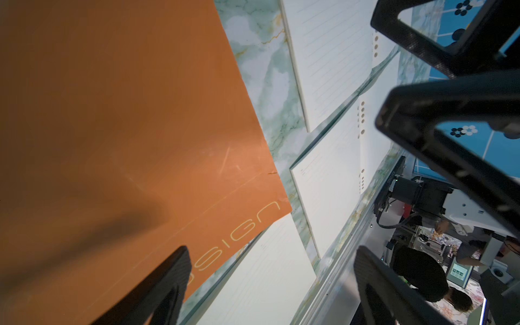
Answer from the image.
**Where is the orange notebook left-right relative to the gripper fingers, and how far, in inches? Leave out the unit. Use signs: + is right.**
-3

**The orange notebook - up or down from the tool axis in the wrist image?**
up

